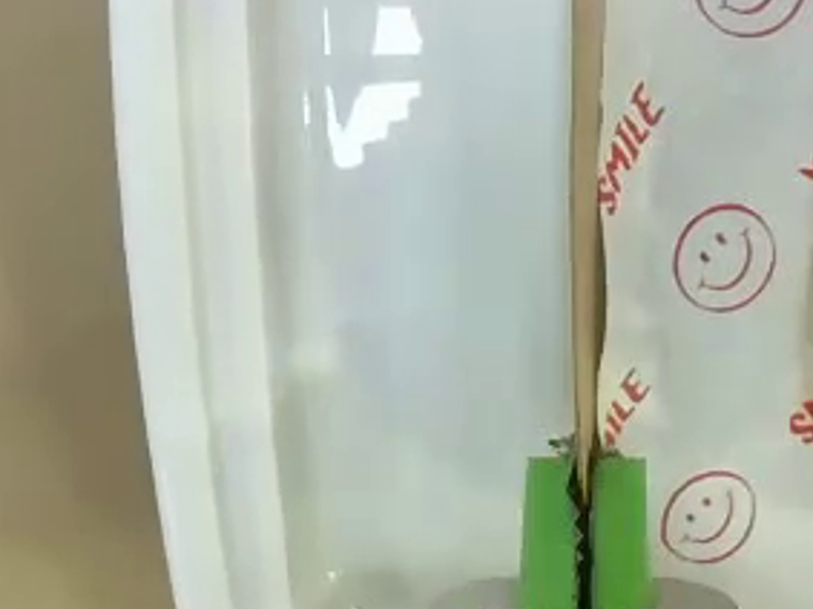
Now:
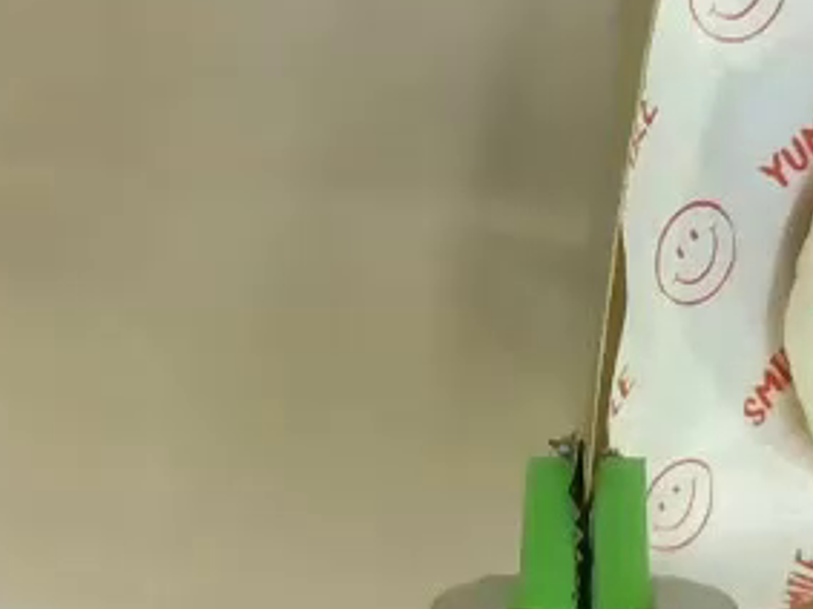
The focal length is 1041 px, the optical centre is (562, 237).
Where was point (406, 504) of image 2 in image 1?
out of view
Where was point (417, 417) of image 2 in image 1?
out of view
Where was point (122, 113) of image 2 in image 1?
out of view
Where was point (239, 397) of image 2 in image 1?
out of view
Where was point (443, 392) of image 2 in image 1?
out of view
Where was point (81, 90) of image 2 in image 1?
out of view
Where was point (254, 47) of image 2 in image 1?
out of view
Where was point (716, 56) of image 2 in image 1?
moved
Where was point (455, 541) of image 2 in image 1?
out of view
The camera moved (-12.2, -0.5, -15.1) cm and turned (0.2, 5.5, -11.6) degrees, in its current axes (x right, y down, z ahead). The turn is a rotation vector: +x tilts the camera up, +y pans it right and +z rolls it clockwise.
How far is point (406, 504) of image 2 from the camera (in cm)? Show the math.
In image 1: out of view, so can't triangulate
Depth ≈ 32.2 cm
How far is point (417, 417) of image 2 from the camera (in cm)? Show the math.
In image 1: out of view, so can't triangulate
Depth ≈ 31.4 cm
